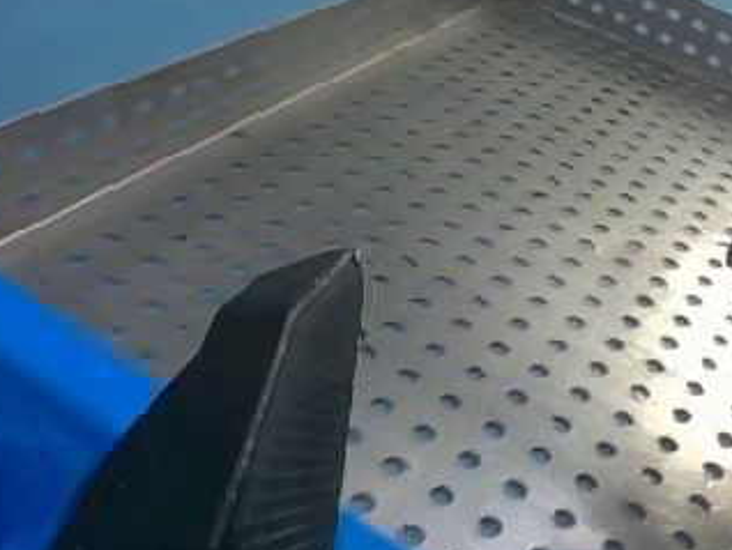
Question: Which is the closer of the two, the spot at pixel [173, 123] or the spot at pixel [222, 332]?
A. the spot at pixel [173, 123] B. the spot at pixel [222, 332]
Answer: B.

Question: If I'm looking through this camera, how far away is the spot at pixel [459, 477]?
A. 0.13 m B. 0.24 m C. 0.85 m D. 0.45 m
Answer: B.

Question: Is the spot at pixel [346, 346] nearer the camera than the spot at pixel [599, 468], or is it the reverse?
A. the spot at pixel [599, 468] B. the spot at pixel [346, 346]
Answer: B.

